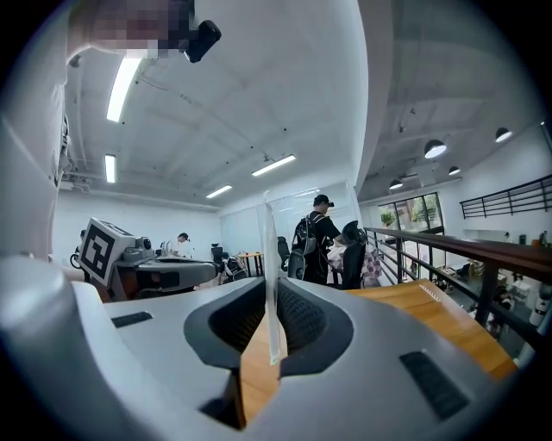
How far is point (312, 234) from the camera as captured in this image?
1.50 metres

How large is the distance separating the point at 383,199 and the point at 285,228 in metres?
4.51

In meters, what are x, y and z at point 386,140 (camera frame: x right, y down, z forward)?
(3.310, -2.293, 2.811)

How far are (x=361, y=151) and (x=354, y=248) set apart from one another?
1.52 m

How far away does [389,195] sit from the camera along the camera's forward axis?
4.48 meters

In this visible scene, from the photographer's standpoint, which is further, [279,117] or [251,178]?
[251,178]

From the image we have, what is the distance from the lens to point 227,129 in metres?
2.65

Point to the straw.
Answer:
(269, 276)

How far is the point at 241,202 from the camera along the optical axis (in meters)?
5.22

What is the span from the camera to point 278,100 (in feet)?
6.78

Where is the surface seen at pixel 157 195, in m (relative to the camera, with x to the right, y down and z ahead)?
(-4.213, -0.812, 3.761)

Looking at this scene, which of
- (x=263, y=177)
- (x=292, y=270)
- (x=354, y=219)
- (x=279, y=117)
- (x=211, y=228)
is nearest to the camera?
(x=292, y=270)

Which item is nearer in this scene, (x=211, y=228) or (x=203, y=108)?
(x=203, y=108)

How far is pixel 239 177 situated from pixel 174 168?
2355mm

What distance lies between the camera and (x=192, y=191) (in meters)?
4.84

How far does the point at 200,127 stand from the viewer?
2.39 m

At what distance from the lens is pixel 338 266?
1.57 m

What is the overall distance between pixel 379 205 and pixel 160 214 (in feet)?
29.69
